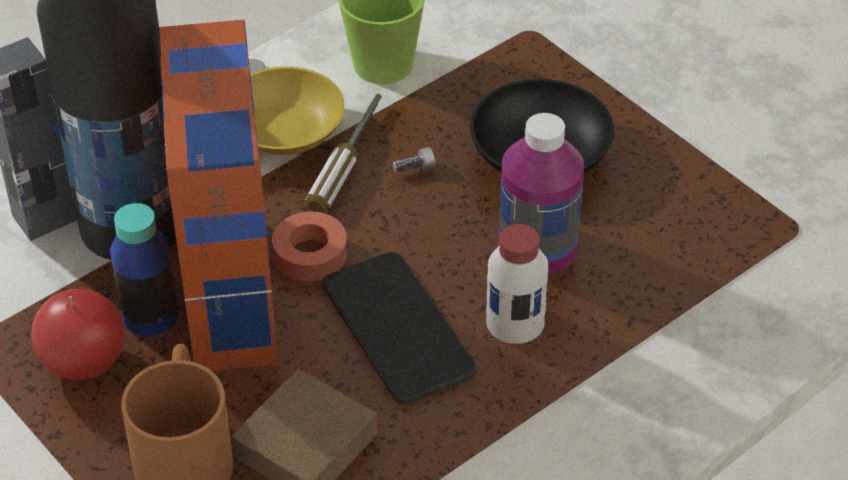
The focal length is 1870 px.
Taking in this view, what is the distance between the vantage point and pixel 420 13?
1.64 m

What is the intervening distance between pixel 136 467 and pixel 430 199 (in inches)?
14.53

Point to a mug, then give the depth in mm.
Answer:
(175, 413), 1389 mm

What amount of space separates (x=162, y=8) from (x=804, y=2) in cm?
167.7

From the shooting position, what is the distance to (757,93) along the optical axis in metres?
1.67

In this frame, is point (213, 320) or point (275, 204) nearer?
point (213, 320)

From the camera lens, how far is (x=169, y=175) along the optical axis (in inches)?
50.79

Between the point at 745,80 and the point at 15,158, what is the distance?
2.130ft

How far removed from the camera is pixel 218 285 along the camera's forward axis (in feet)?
4.51

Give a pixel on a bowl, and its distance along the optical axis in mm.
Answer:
(534, 97), 1636 mm

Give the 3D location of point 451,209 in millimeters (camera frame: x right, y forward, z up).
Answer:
(23, 1567, 26)

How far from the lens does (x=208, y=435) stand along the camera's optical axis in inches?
51.73

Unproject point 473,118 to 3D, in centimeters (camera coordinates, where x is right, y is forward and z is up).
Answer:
(4.2, 159.8, 10.4)

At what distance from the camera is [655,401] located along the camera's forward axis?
142.7 centimetres

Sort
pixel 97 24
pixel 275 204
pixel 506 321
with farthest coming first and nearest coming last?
pixel 275 204
pixel 506 321
pixel 97 24

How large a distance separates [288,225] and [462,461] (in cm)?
26.6

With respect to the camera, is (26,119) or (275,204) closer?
(26,119)

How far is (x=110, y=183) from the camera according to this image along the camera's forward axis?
4.794 ft

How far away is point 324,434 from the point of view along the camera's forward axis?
137.0 cm
